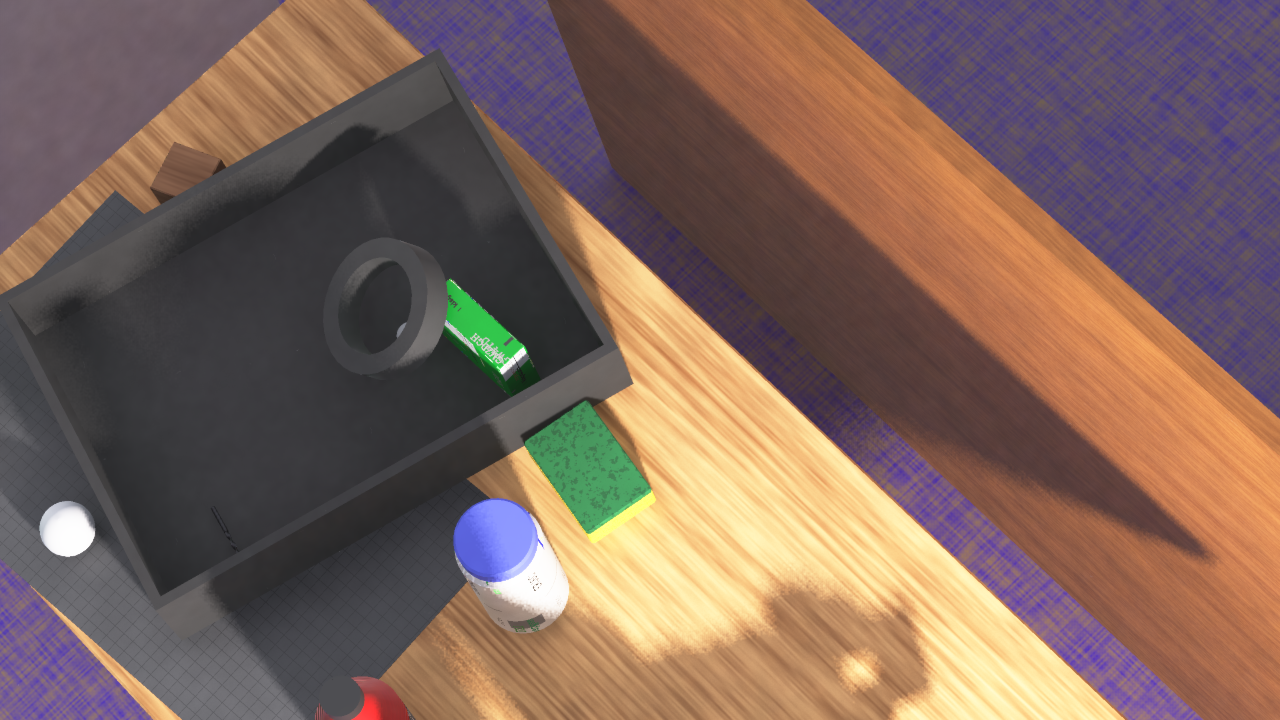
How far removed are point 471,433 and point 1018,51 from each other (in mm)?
1101

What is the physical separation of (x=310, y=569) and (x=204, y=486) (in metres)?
0.112

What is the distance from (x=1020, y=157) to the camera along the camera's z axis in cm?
371.7

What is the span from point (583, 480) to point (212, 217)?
383 mm

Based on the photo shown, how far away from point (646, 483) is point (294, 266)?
355 mm

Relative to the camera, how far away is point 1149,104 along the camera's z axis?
3.717 m

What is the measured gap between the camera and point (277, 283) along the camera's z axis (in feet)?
9.839

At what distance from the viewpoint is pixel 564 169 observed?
378.9 centimetres

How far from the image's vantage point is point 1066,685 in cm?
278.2

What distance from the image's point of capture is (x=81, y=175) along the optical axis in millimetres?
3489

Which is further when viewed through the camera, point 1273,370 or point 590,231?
point 1273,370

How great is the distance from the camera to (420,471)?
9.390 ft

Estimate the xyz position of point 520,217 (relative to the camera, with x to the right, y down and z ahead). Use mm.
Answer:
(-95, -113, 2987)

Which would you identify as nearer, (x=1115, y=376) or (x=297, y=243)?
(x=1115, y=376)

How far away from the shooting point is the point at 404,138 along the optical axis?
3029 mm

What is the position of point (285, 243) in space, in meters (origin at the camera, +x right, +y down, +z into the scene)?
(-0.283, -0.093, 3.011)

